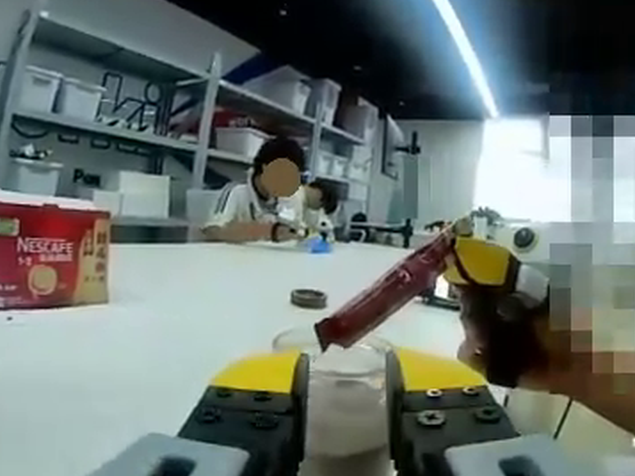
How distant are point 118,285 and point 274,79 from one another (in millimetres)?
3805

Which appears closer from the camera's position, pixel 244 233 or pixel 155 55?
pixel 244 233

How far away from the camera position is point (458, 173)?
4.814 m

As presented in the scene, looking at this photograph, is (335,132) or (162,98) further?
(335,132)

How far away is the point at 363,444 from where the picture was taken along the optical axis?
13.3 cm

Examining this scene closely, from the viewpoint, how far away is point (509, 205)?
14.240ft

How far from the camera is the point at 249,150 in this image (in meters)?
3.163

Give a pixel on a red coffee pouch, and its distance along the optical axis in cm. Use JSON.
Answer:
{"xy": [381, 295], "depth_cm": 18.9}

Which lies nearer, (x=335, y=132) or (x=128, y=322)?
(x=128, y=322)

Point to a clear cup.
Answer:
(342, 460)

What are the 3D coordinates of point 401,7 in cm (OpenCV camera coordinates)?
(70.6, -200.8, 280.1)

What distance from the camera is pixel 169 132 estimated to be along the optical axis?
3.029 meters

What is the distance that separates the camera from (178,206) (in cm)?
297.9

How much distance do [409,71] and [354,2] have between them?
164.4cm

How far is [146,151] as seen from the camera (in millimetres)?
2921

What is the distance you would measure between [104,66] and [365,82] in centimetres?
344.2

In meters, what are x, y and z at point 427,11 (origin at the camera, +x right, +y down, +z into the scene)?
(0.953, -1.992, 2.792)

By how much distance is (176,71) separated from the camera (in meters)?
2.520

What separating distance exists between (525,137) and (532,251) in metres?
4.878
